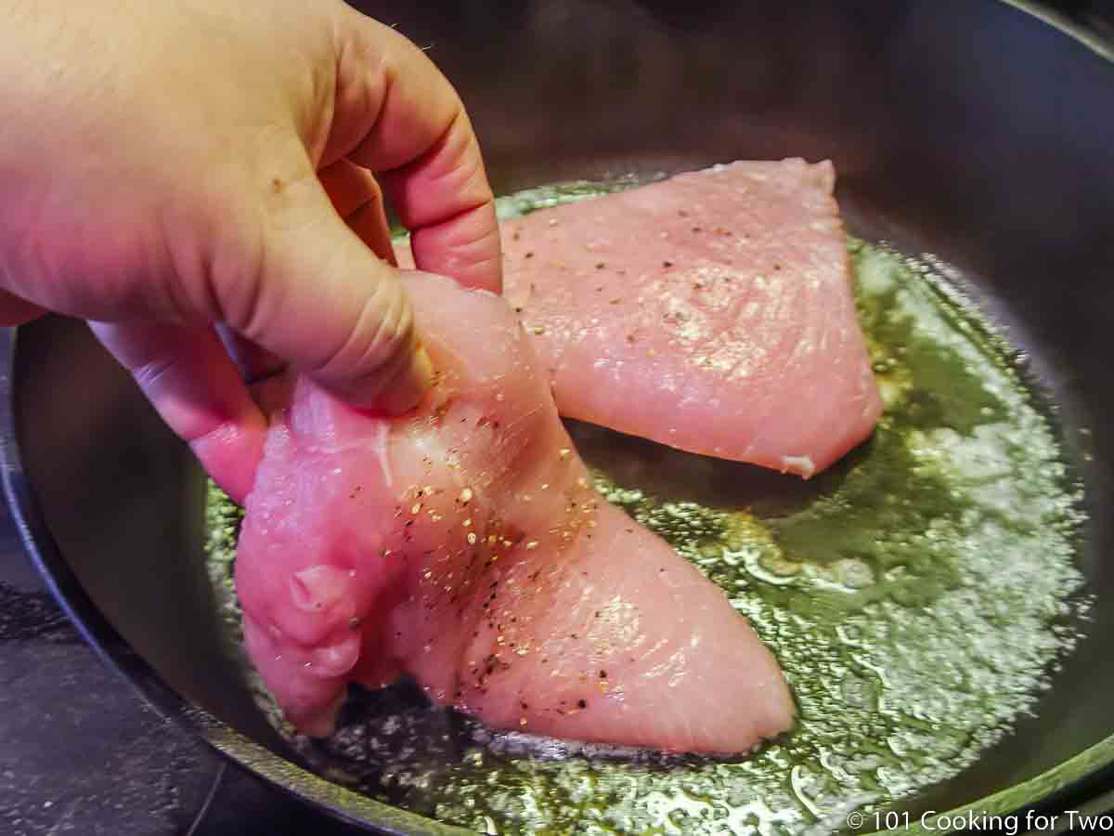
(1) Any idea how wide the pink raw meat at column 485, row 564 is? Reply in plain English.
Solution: Somewhere near 9.2 centimetres.
